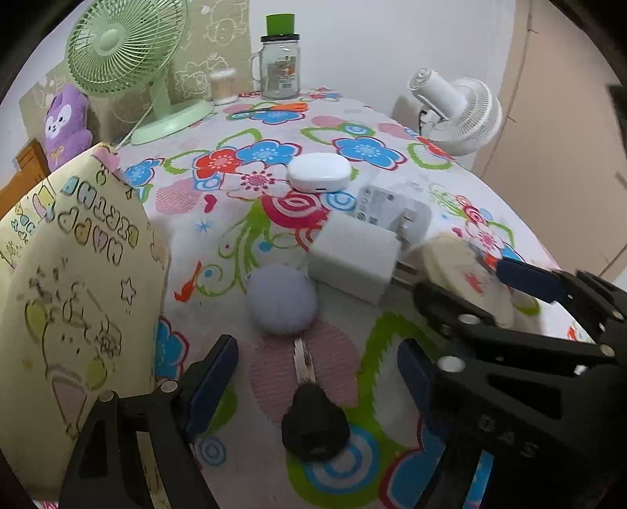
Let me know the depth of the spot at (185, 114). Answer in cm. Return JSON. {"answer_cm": 30.4}
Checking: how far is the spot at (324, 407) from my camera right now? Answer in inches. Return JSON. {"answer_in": 3.9}
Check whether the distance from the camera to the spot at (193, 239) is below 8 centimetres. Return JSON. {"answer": false}
